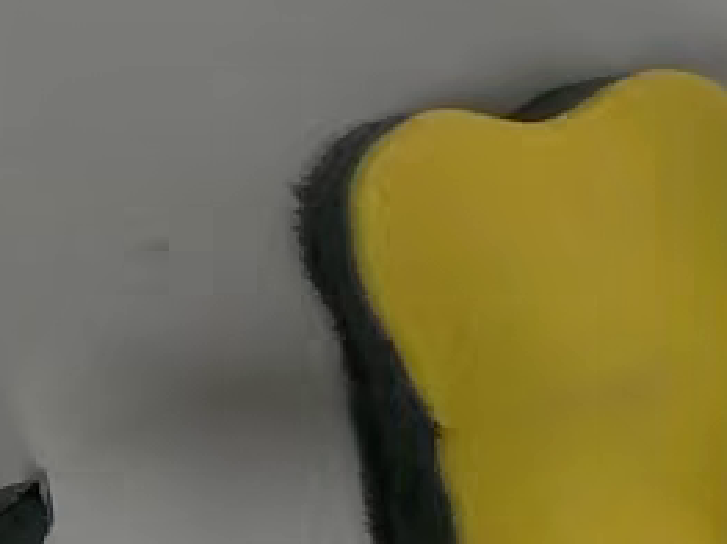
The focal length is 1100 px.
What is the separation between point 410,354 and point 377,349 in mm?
25

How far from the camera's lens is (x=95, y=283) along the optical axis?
110 mm

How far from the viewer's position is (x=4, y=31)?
103mm

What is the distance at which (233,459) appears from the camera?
115 millimetres

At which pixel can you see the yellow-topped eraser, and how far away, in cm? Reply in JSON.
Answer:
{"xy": [568, 445], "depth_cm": 9.8}

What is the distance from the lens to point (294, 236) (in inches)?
4.44

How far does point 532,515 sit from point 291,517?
3.0 cm

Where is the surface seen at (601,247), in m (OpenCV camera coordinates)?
(0.021, -0.002, 0.099)

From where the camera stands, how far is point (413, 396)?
0.10 metres

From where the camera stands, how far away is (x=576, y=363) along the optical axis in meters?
0.10

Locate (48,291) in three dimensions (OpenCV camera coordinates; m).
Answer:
(-0.032, 0.002, 0.109)

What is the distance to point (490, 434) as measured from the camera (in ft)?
0.31

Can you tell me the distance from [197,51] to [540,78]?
0.04 m

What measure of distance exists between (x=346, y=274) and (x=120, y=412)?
0.03 m

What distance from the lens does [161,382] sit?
112mm
